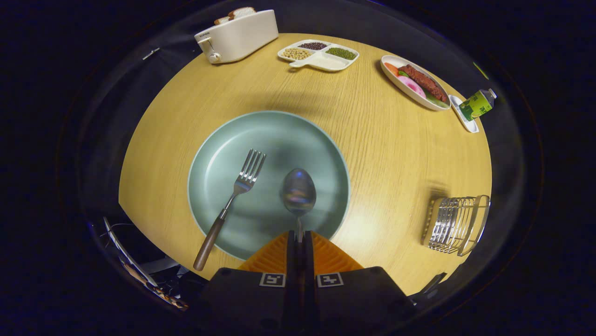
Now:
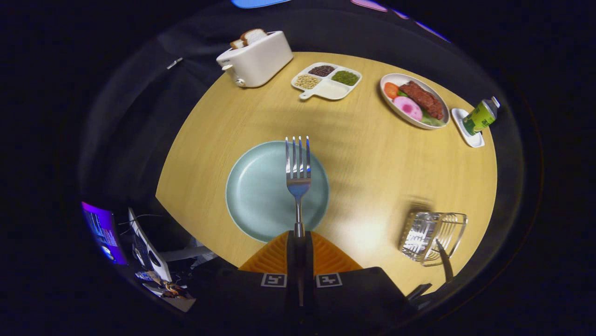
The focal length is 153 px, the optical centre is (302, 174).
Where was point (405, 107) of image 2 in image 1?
[409, 86]
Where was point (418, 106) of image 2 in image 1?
[420, 87]
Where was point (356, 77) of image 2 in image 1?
[353, 54]
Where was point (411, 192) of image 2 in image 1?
[430, 177]
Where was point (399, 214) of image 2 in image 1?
[421, 202]
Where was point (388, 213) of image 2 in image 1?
[411, 203]
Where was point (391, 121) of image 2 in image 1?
[397, 98]
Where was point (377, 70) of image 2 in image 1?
[372, 52]
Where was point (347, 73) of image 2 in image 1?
[342, 50]
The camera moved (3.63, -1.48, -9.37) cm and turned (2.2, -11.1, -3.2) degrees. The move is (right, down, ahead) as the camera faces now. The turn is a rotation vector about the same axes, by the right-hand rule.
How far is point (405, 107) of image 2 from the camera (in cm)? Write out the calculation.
Same point in image 1: (409, 86)
Lens distortion: too large to triangulate
Estimated depth ≈ 26.5 cm
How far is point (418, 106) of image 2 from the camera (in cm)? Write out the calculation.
Same point in image 1: (420, 87)
Lens distortion: too large to triangulate
Estimated depth ≈ 25.6 cm
